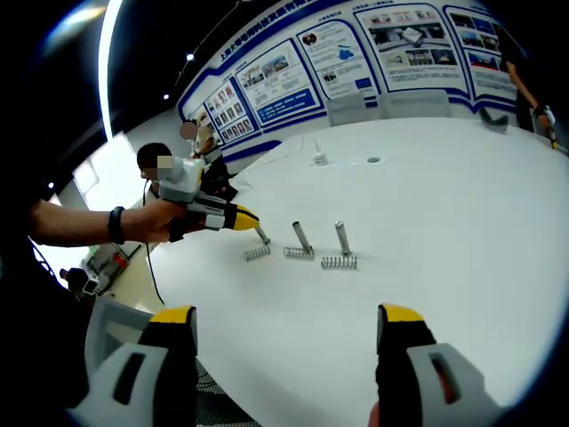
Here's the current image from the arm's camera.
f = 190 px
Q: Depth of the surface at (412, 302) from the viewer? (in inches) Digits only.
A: 6.4
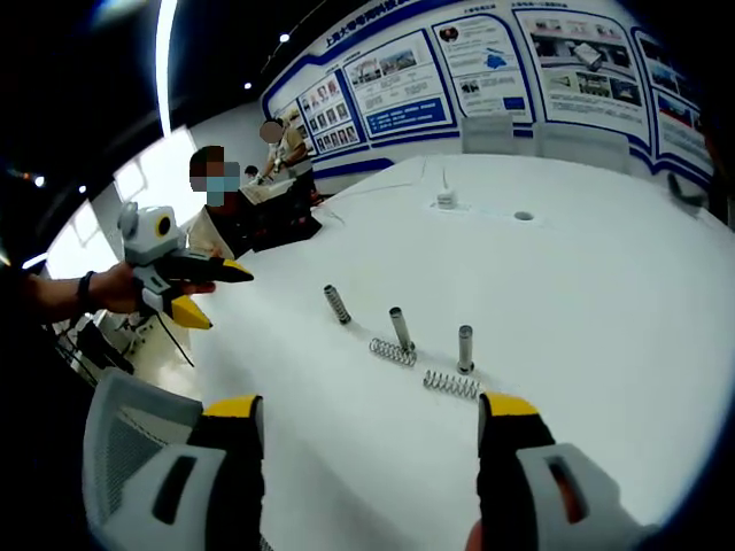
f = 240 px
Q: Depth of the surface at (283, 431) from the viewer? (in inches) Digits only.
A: 8.1
